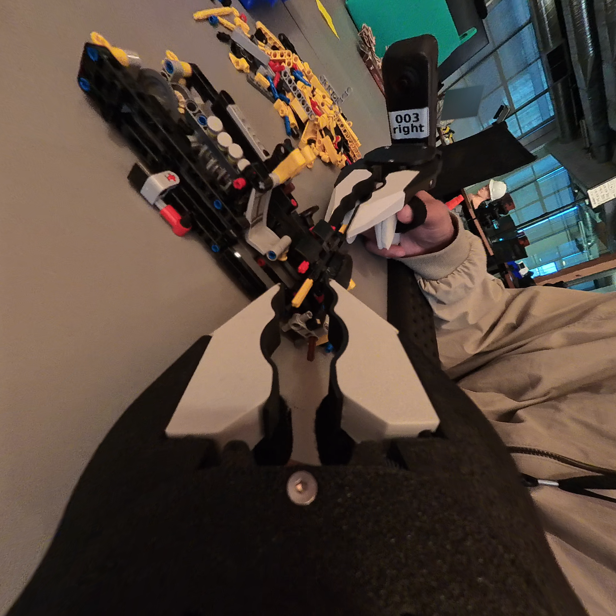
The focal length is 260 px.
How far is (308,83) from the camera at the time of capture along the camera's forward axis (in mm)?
296

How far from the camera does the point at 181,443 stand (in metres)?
0.061

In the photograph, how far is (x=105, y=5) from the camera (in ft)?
0.530

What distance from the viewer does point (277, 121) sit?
0.273m

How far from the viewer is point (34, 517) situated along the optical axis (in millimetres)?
78

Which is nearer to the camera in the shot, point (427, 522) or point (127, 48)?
point (427, 522)

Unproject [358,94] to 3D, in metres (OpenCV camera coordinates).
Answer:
(0.122, -0.511, 0.619)

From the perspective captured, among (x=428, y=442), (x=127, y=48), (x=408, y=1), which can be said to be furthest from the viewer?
(x=408, y=1)

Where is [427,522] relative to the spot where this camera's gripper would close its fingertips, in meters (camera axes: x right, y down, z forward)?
(0.021, 0.052, -0.107)

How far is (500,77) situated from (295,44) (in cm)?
696.6

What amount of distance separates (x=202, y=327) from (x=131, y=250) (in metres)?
0.050

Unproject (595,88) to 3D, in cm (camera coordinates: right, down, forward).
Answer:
(449.0, -343.3, 403.5)

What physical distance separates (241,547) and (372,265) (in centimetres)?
31.5

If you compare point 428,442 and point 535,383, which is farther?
point 535,383

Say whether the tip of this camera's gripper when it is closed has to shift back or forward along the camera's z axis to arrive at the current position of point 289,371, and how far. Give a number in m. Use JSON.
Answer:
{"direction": "forward", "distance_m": 0.019}

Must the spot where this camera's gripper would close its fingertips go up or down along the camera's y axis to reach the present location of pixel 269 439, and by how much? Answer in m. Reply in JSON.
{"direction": "down", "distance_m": 0.087}

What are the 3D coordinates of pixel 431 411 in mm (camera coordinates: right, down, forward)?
(32, 27, 68)

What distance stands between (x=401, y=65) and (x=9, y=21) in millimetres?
252

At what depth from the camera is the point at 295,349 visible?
18.2cm

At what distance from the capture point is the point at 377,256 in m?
0.350

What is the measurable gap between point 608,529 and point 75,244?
0.406m

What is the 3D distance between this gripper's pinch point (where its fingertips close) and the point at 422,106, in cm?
22.3

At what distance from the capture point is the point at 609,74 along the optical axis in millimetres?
3631

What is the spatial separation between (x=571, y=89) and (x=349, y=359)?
295.72 inches

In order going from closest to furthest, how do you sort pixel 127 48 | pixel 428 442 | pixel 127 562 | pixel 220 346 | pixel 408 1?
1. pixel 127 562
2. pixel 428 442
3. pixel 220 346
4. pixel 127 48
5. pixel 408 1

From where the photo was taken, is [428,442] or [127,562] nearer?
[127,562]

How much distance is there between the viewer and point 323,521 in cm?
4.5
